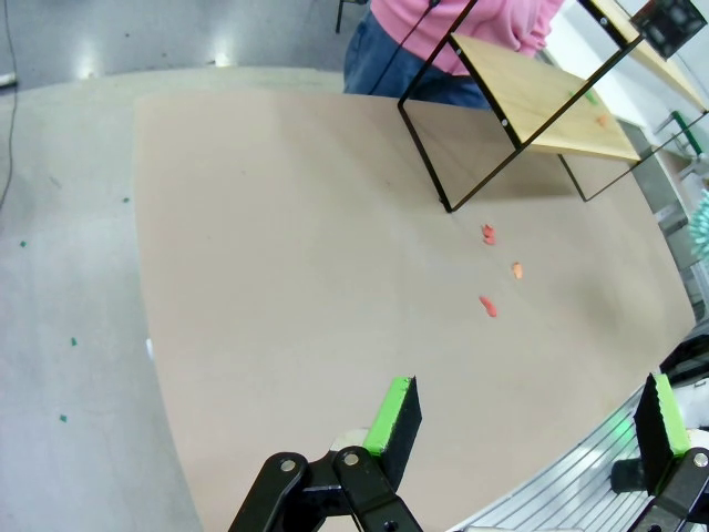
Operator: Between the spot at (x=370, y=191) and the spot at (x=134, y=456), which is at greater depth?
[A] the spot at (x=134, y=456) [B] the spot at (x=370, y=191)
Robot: A
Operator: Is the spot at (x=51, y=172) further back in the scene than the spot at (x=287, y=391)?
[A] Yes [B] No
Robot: A
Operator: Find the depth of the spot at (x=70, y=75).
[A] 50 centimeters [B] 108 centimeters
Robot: B
